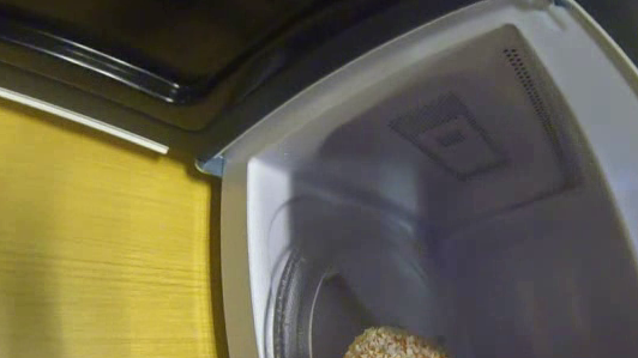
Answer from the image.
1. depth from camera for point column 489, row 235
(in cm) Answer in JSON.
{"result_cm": 33.4}
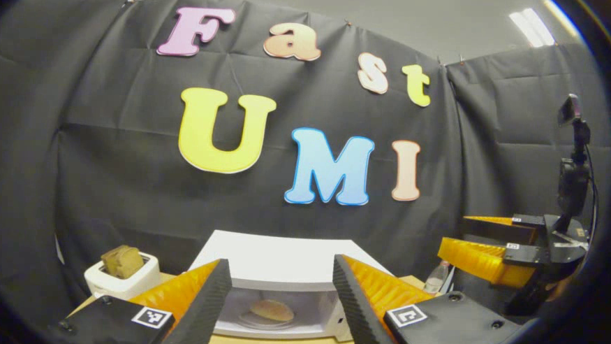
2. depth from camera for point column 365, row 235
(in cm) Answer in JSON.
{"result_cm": 93.3}
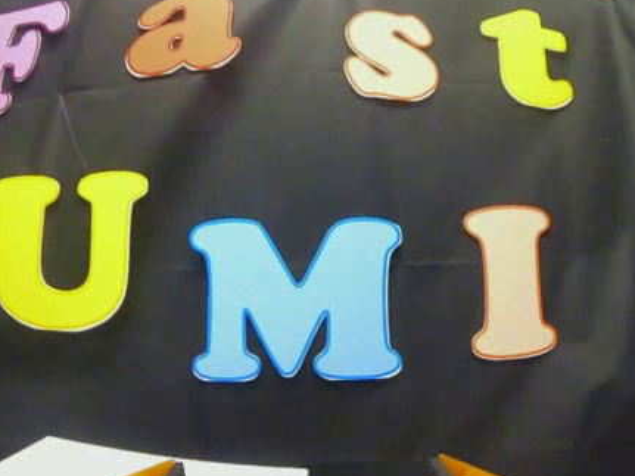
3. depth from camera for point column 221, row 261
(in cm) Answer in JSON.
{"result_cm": 73.3}
